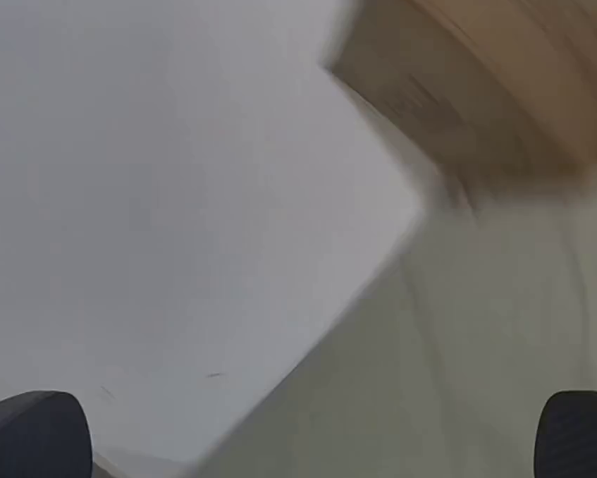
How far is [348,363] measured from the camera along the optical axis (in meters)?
0.946

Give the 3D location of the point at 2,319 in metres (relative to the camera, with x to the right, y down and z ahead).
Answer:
(-1.062, 0.306, 1.174)

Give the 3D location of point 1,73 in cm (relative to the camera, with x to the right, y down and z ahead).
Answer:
(-101.0, -53.3, 102.8)

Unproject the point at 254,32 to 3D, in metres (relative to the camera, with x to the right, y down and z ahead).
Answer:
(-0.130, -0.594, 1.051)

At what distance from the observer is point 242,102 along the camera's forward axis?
108.9 cm

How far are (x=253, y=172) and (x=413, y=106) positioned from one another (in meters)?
0.479

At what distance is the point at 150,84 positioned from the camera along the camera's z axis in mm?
1066

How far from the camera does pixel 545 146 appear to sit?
23.07 inches

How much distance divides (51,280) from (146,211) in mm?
430

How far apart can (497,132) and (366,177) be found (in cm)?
48.5

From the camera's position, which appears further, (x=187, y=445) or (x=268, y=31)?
(x=187, y=445)

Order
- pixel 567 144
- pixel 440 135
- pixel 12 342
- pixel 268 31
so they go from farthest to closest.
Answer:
1. pixel 12 342
2. pixel 268 31
3. pixel 440 135
4. pixel 567 144

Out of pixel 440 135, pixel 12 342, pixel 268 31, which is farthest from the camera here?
pixel 12 342

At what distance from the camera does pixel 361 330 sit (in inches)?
40.94

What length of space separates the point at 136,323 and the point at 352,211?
29.72 inches

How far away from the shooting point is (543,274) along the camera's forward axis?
594 millimetres

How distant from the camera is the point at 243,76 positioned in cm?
107.5

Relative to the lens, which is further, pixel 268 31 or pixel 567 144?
pixel 268 31

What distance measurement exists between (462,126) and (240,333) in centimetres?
85.6

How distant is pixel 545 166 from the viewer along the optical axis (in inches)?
24.96

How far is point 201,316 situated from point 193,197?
0.365 meters

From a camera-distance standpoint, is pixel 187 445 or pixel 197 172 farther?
pixel 187 445

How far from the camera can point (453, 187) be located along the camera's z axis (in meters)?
1.152
